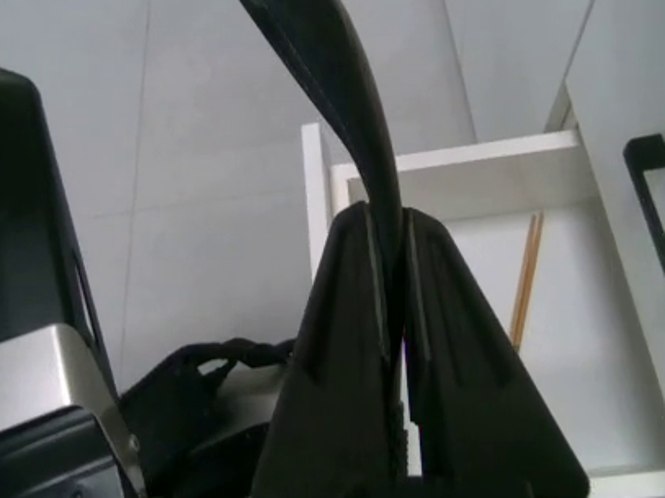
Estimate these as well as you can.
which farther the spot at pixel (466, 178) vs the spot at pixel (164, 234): The spot at pixel (164, 234).
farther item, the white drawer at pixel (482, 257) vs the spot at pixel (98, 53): The spot at pixel (98, 53).
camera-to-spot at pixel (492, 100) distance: 74.2 centimeters.
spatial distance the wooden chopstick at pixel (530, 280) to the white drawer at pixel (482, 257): 5.8 centimeters.
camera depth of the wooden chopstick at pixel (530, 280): 59.8 centimeters.
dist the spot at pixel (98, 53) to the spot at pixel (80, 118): 20.4 centimeters.
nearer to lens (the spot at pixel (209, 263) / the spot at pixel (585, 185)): The spot at pixel (585, 185).
